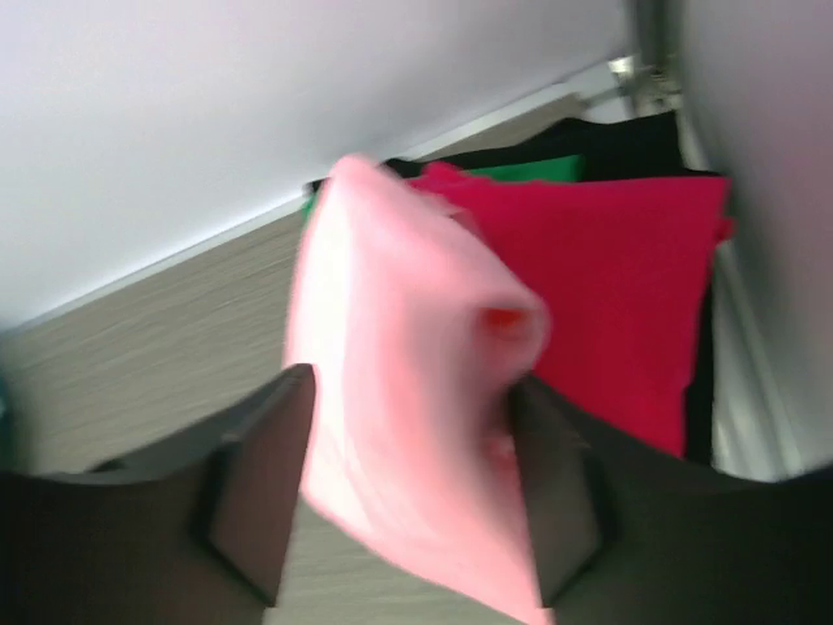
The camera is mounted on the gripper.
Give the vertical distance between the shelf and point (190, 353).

Its height is 0.0cm.

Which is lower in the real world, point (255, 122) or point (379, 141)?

Point (379, 141) is lower.

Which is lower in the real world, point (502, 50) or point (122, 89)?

Point (502, 50) is lower.

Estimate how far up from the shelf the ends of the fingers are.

The tips are 21.7cm up.

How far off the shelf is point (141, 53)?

It's 19.3cm up.

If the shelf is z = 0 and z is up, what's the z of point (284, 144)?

It's 7.5cm up.

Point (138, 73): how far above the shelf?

It's 18.6cm up.

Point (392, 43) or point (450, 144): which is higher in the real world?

It's point (392, 43).

